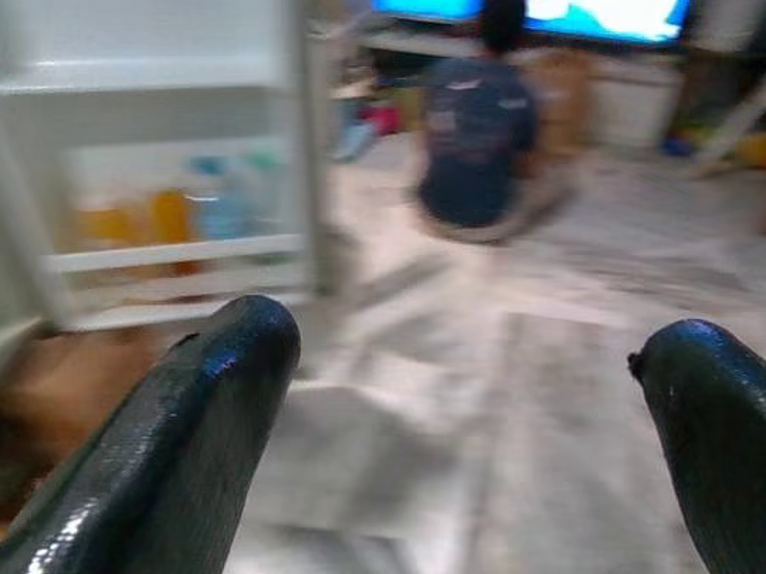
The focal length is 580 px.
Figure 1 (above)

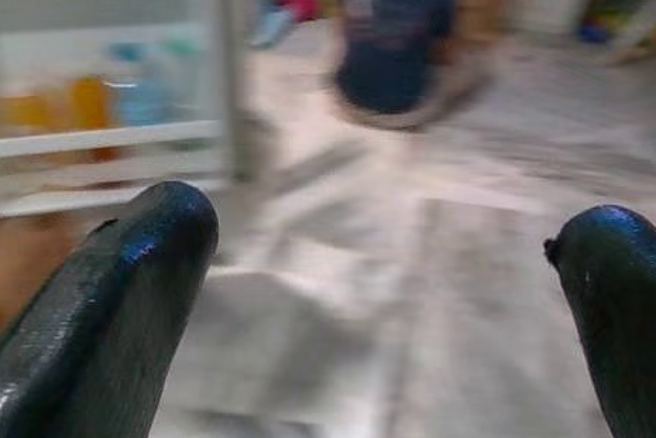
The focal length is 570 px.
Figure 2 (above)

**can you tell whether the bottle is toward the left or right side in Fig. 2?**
Left

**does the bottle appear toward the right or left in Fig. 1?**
Left

